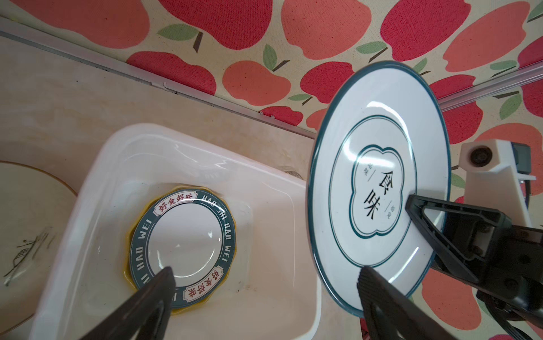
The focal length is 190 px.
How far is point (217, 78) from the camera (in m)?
0.45
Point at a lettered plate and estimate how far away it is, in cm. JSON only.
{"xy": [183, 237], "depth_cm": 32.9}
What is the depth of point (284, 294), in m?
0.36
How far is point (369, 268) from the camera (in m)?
0.09
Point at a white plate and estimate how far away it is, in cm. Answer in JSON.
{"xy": [381, 157], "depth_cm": 16.3}
